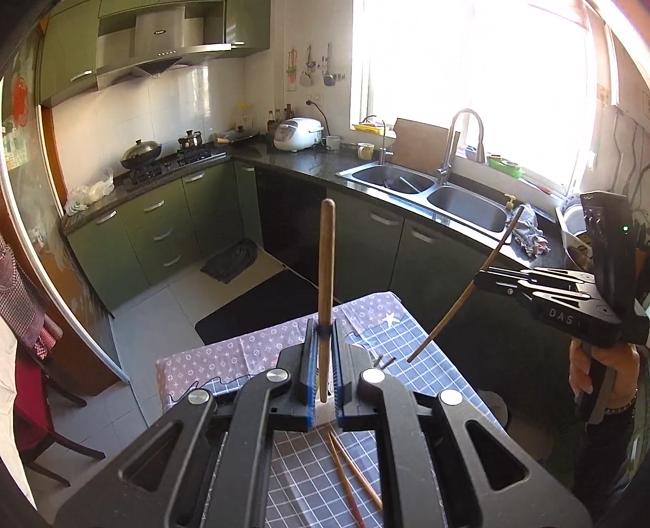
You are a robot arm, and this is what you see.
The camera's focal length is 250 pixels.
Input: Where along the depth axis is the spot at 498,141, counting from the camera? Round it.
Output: roughly 95 cm
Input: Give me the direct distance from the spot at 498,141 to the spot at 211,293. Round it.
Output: roughly 200 cm
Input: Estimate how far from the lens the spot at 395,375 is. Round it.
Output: roughly 46 cm
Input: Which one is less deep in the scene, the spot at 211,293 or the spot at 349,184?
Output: the spot at 349,184
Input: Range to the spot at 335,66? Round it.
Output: roughly 125 cm
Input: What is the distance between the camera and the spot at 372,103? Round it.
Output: roughly 136 cm
